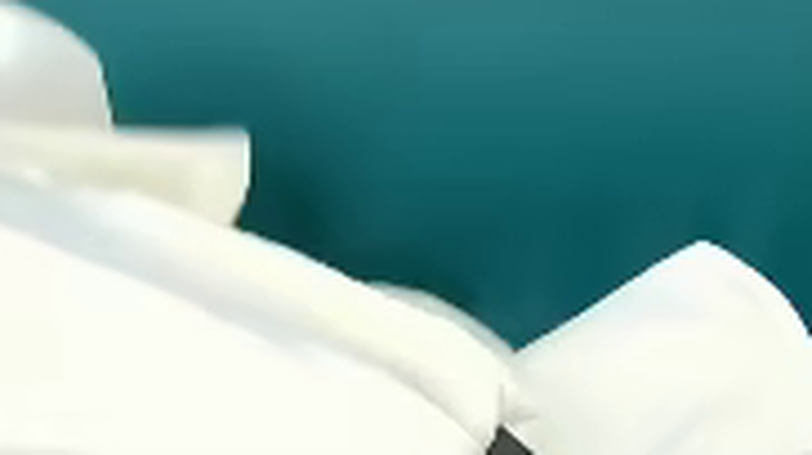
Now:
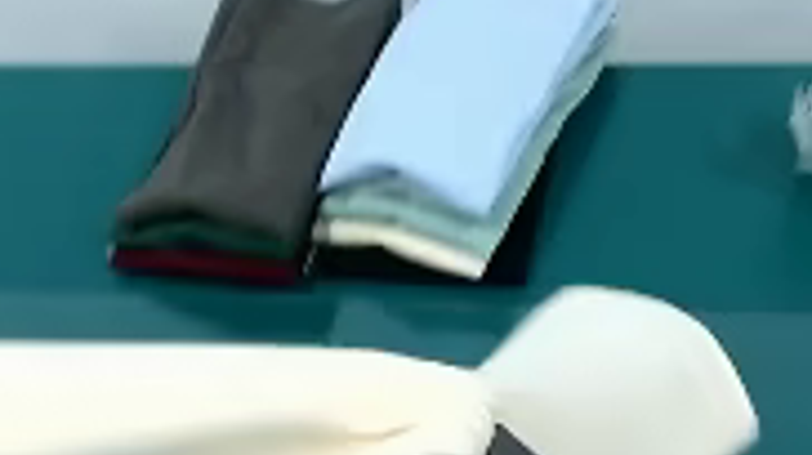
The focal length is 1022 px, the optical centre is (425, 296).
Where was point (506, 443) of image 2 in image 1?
on the gripper
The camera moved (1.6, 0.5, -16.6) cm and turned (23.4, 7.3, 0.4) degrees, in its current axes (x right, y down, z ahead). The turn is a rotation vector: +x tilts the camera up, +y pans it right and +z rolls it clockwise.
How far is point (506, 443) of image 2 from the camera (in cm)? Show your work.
Match in image 1: it moves with the camera, so can't triangulate
Depth ≈ 15.5 cm
